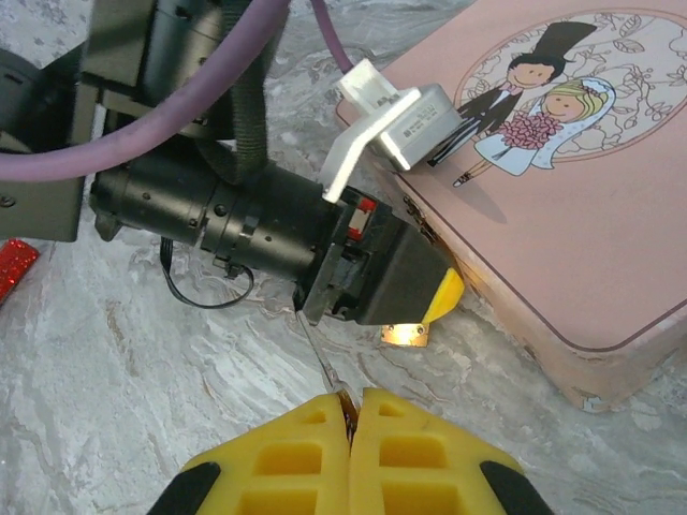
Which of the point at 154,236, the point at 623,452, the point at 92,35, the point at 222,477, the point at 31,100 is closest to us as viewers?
the point at 222,477

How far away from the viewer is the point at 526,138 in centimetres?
21.4

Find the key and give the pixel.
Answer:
(323,368)

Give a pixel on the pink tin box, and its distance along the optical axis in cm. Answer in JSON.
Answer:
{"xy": [558, 215], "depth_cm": 18.4}

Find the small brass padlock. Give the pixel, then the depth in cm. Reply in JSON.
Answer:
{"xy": [407, 336], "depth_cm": 26.3}

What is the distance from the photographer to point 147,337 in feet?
1.273

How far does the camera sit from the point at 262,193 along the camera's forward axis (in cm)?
20.0

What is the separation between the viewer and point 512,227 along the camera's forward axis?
190 mm

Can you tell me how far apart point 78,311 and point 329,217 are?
15.28 inches

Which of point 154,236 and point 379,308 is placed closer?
point 379,308

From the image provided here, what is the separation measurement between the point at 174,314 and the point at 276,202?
240 mm

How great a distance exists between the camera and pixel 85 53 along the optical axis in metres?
0.147

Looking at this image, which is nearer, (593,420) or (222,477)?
(222,477)

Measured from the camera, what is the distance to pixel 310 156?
1.406 feet

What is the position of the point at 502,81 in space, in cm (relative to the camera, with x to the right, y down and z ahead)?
(9.3, -10.4, 24.4)

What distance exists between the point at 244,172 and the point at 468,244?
10.6cm

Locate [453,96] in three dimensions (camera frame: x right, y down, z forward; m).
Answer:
(0.066, -0.099, 0.255)

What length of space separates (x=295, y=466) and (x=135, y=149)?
0.092 m

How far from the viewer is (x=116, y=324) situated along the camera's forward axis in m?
0.419

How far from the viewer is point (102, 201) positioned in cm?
18.6
